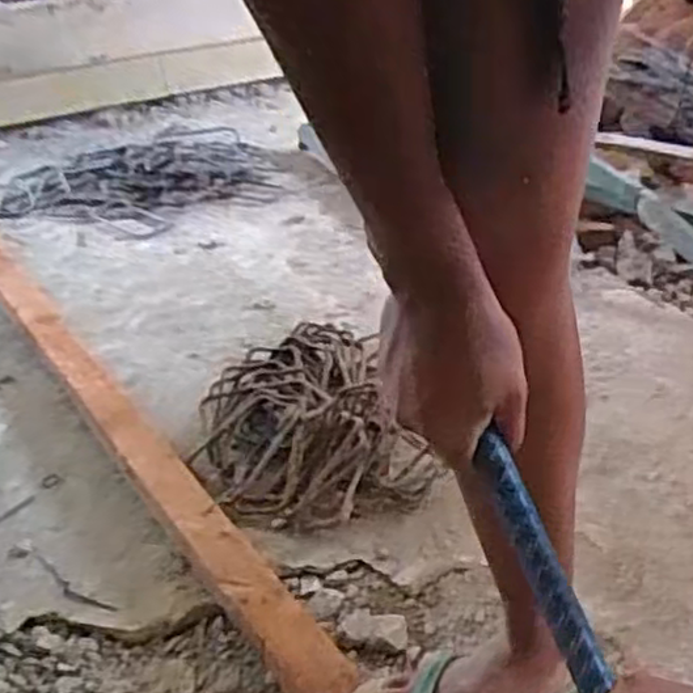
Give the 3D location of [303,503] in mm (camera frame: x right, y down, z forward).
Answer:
(-53, 199, 1093)

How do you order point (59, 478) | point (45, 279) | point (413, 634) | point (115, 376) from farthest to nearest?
point (45, 279), point (115, 376), point (59, 478), point (413, 634)

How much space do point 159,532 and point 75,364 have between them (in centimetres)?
40.0

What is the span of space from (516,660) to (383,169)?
1.488 ft

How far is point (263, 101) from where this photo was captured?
267.8 cm

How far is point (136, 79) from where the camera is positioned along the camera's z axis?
101.97 inches

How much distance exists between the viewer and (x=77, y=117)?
2.488 m

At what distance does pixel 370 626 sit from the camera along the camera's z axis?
3.012 feet

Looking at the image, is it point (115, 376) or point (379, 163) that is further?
point (115, 376)

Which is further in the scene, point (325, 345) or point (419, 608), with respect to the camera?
point (325, 345)

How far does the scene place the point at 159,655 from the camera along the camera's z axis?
0.935 m

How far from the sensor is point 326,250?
5.802 feet

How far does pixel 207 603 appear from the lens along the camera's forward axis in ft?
3.208

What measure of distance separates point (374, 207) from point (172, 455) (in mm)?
765

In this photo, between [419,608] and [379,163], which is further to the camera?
[419,608]

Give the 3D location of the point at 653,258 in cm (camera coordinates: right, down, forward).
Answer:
(55.9, -15.9, 156.7)

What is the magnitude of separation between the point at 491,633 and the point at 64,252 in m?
1.324

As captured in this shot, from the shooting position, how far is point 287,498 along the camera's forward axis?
1.095 m

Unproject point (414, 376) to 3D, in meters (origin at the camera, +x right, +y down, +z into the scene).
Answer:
(0.041, 0.019, 0.514)

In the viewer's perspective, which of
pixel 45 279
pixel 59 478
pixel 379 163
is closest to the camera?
pixel 379 163

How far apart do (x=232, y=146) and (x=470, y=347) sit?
1866 millimetres

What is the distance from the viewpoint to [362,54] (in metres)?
0.463

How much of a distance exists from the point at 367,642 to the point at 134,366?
0.686m
